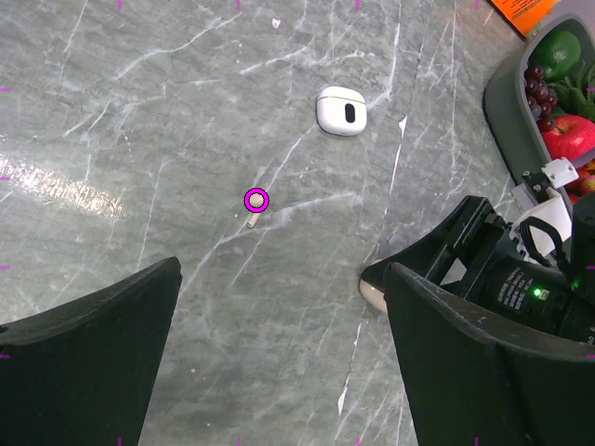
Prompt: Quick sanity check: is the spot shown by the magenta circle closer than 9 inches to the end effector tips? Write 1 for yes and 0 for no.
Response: 1

